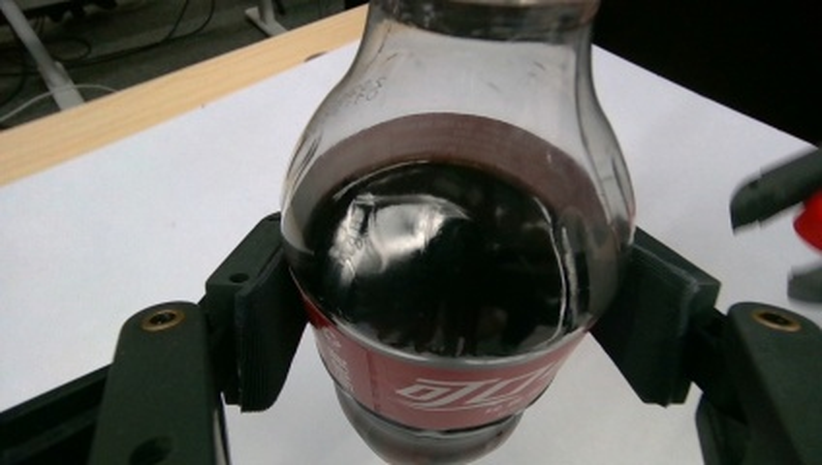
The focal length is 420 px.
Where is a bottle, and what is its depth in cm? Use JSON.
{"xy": [458, 196], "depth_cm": 6.6}
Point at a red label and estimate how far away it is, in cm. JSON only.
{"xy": [423, 394], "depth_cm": 7.7}
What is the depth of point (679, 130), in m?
0.406
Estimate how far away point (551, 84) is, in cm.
6.2
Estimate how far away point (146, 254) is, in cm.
27.4
